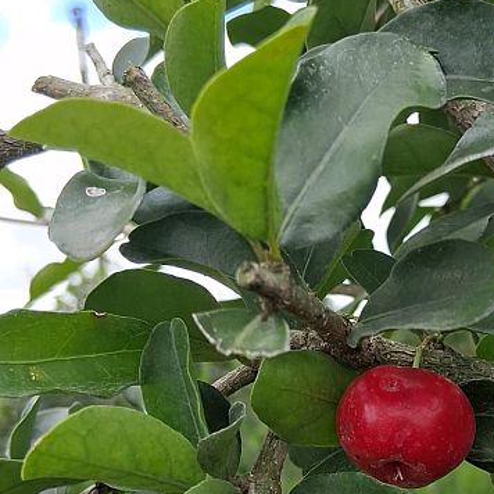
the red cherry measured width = 25 mm
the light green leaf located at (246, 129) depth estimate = 232 mm
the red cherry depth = 277 mm
